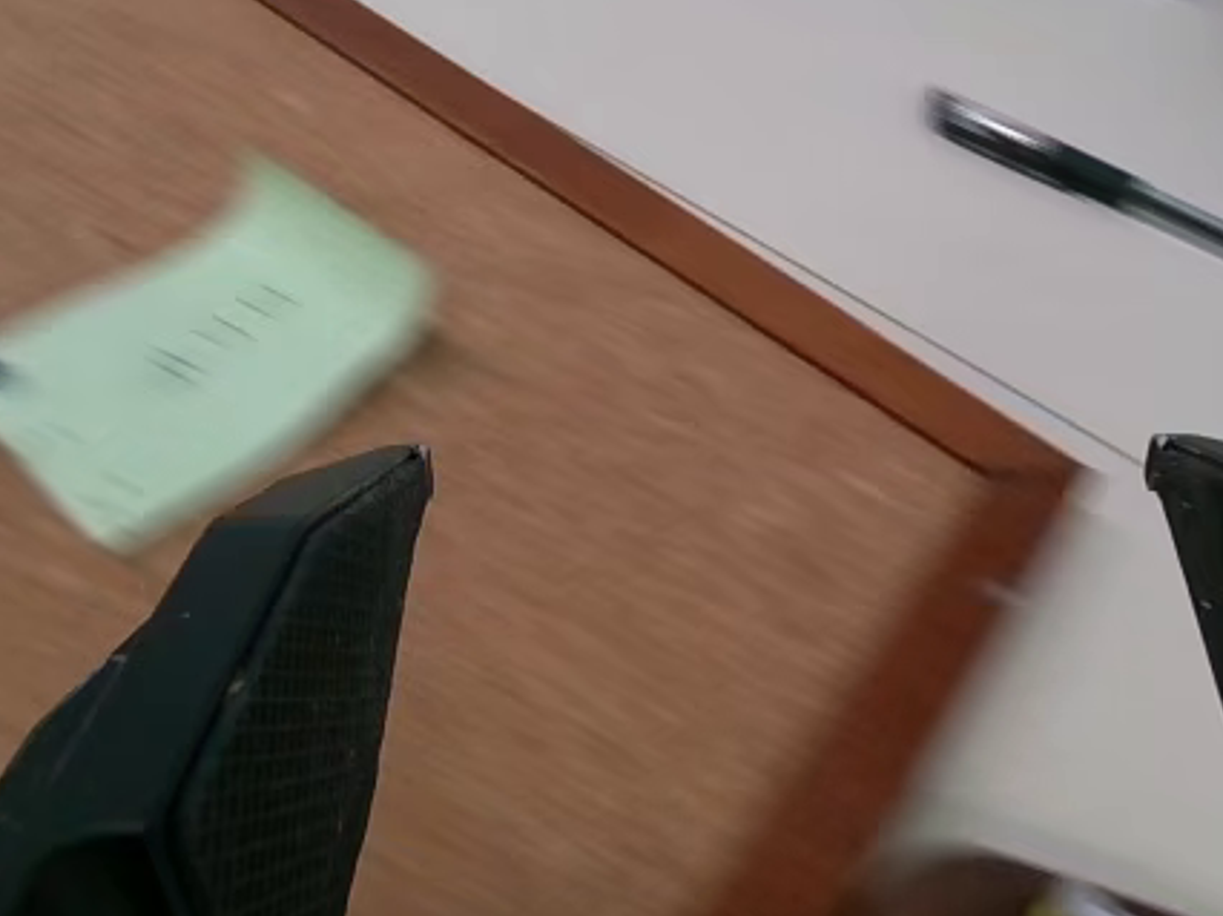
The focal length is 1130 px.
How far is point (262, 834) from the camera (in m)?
0.066
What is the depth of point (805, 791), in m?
0.176
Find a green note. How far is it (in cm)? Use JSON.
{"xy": [193, 386], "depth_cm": 19.8}
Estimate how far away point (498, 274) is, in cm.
23.5
